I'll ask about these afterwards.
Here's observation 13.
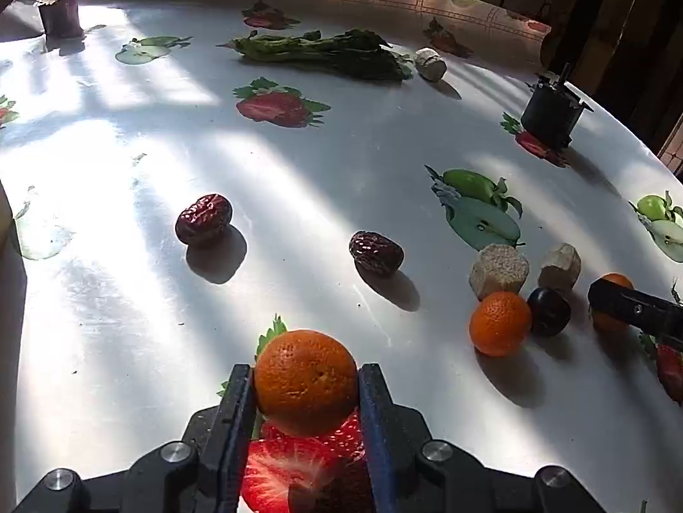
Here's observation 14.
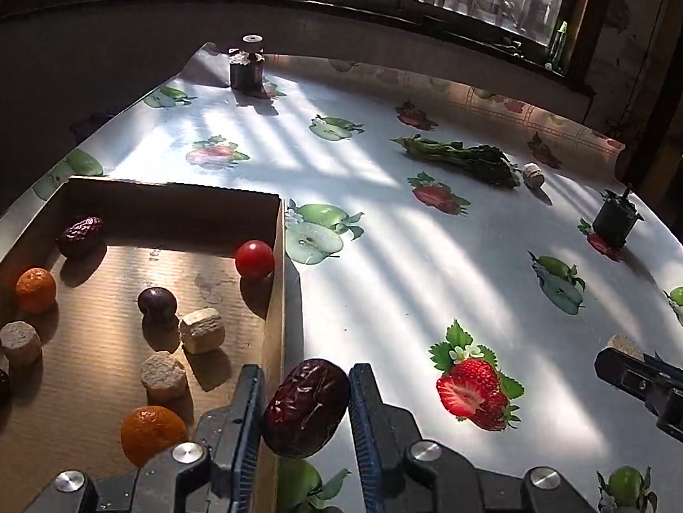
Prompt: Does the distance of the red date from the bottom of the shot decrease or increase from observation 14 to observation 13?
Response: Increase.

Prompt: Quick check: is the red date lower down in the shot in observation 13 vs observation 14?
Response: No.

